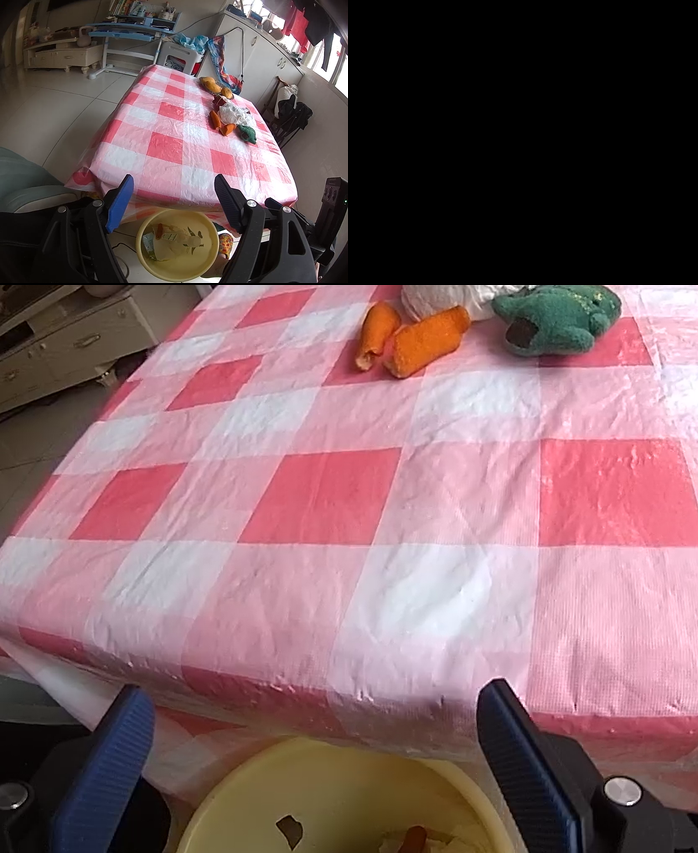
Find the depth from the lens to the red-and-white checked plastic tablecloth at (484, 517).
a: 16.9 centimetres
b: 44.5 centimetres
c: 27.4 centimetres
a

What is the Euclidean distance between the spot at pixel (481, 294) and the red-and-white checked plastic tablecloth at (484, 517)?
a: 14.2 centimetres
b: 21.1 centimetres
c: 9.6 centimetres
a

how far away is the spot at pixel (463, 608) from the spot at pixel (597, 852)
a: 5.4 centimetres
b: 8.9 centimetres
b

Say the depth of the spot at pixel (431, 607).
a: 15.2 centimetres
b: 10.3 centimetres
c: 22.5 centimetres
a

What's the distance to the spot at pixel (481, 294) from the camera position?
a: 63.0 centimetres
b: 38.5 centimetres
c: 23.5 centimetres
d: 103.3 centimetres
c

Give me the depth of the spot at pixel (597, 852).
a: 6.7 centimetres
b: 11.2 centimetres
a

